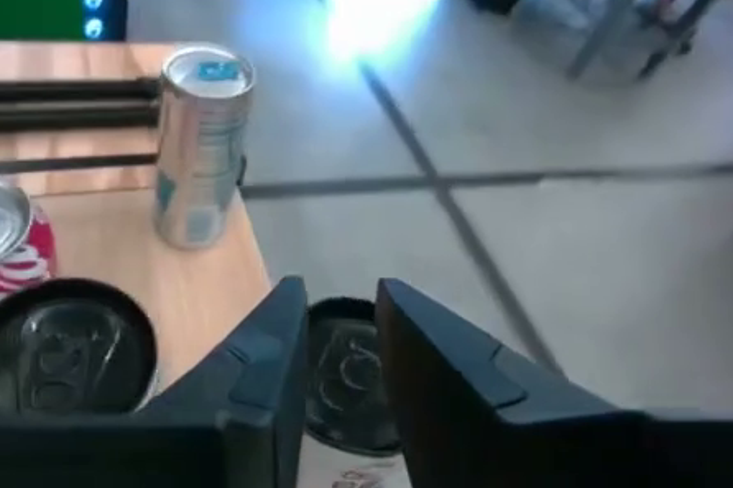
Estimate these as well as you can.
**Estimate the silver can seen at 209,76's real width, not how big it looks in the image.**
4.9 cm

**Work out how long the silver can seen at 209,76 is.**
13.5 cm

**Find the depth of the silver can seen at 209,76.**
29.8 cm

